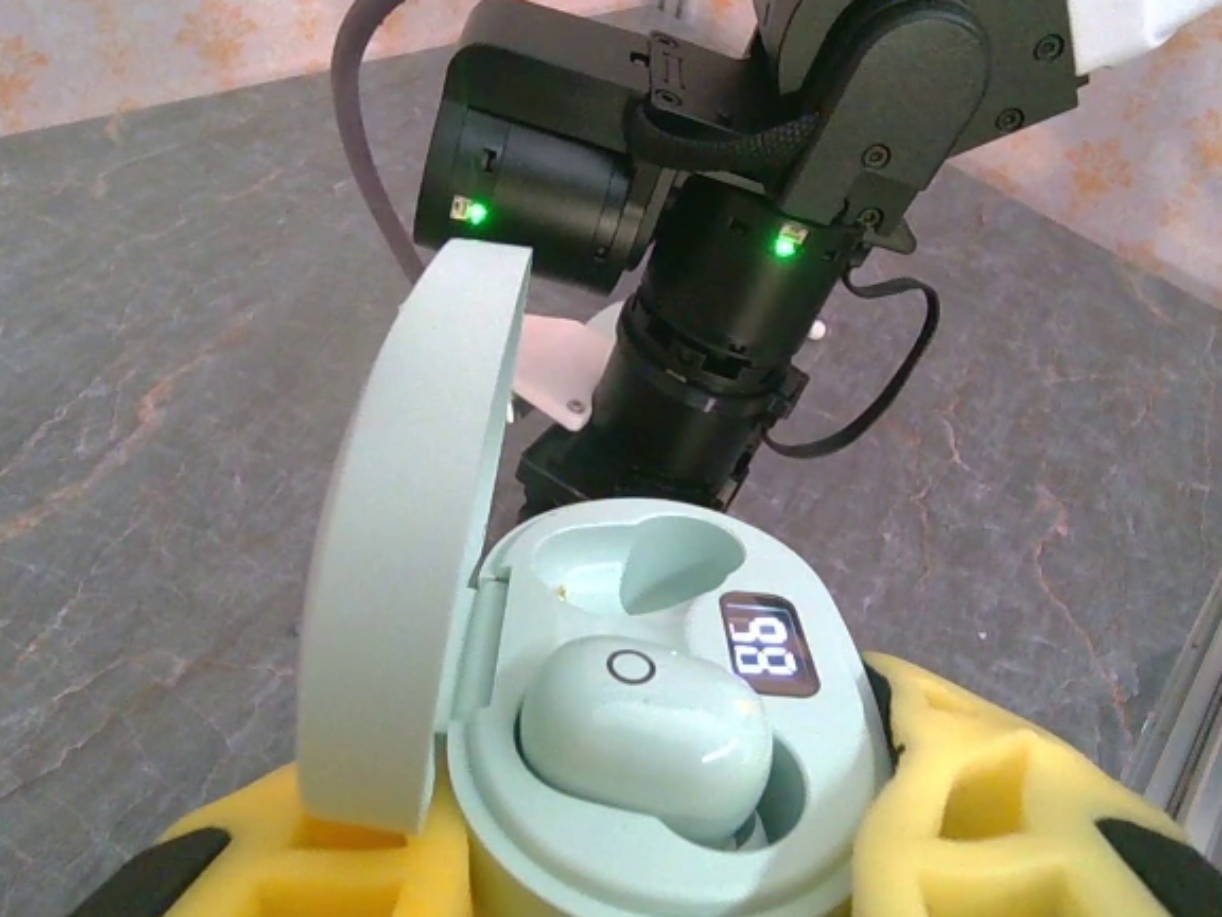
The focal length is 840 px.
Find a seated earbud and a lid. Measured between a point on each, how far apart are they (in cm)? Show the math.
Seated earbud: at (639, 727), depth ~ 6.8 cm
Lid: at (412, 482), depth ~ 6.0 cm
Difference in the image plane ~ 2.6 cm
Depth difference = 6.8 - 6.0 = 0.8 cm
Straight-line distance = sqrt(difference in the image plane**2 + depth difference**2) = sqrt(2.6**2 + 0.8**2) = 2.7 cm
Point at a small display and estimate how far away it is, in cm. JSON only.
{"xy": [771, 652], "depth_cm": 8.3}
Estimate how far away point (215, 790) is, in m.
0.286
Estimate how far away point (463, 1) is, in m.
0.741
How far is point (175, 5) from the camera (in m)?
0.570
